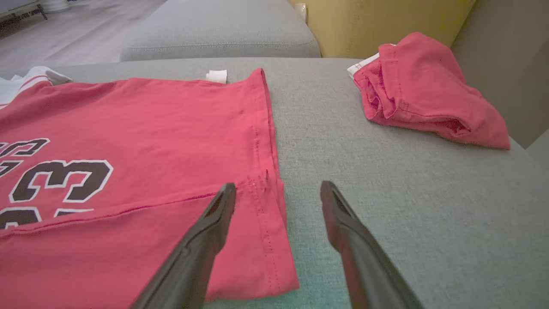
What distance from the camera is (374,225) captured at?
16.0 centimetres

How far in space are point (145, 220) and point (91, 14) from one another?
323.7cm

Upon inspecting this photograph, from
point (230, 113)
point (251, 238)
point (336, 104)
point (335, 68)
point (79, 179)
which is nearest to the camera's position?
point (251, 238)

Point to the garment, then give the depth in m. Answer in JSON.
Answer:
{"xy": [150, 115], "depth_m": 0.220}

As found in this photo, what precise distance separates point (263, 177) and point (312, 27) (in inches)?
29.38

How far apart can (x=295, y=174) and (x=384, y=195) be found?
0.08 m

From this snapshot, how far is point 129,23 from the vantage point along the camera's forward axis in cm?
185.7

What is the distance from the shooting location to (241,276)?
0.415 feet

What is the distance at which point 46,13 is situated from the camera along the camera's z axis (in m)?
2.18

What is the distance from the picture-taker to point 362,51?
0.52m

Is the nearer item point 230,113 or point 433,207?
point 433,207

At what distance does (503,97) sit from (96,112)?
752 millimetres

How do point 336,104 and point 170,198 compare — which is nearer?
point 170,198

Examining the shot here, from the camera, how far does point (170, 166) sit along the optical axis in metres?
0.18

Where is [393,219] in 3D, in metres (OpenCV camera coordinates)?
(0.094, 0.038, 0.164)

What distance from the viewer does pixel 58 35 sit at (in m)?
1.66

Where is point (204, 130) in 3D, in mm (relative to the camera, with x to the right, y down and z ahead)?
(-69, -40, 208)

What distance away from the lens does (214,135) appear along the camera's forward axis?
20.4 centimetres
